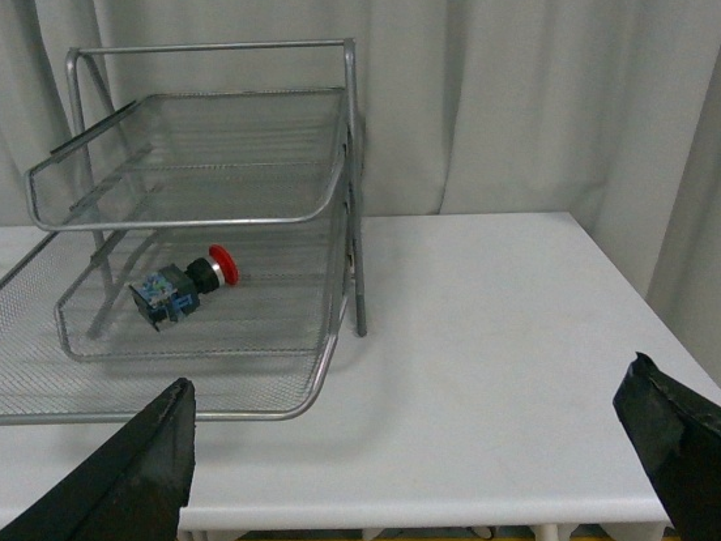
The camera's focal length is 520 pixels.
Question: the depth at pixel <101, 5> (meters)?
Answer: 0.572 m

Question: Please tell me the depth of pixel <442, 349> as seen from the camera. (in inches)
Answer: 20.3 in

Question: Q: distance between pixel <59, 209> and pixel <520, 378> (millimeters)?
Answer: 435 mm

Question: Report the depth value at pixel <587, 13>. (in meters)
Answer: 0.604 m

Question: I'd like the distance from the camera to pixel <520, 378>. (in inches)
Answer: 18.8 in

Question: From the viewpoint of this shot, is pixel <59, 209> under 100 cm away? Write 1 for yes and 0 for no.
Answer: 1

